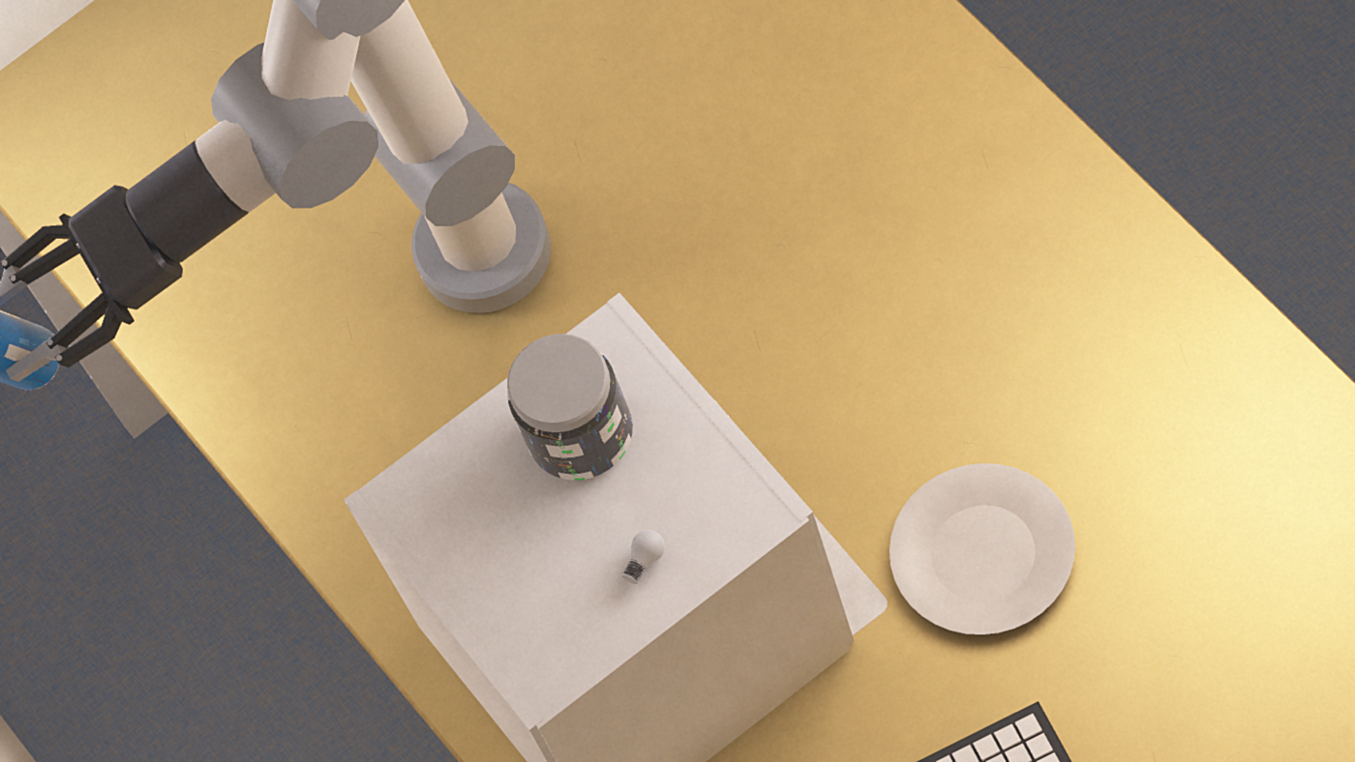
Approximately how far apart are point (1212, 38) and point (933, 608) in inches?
47.14

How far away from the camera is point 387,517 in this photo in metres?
2.96

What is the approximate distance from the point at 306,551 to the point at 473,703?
0.692 feet

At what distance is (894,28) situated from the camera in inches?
133.65

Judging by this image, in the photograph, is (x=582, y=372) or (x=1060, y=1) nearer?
(x=582, y=372)

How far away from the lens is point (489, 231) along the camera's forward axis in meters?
3.27

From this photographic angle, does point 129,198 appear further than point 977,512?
No

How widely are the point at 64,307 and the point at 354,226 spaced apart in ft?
1.90

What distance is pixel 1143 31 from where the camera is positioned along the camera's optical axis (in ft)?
13.60

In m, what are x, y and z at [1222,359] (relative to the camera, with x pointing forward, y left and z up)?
(3.204, -0.459, 0.018)

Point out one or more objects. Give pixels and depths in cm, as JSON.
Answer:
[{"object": "jar", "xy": [569, 407], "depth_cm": 286.7}]

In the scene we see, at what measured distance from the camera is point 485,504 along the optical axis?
9.697 feet

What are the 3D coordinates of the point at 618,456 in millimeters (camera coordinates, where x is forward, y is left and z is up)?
(2942, 45, -59)

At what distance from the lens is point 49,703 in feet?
13.14

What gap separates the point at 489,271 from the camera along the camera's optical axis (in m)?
3.31

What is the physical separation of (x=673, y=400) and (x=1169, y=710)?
0.49 meters

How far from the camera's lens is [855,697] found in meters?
3.13
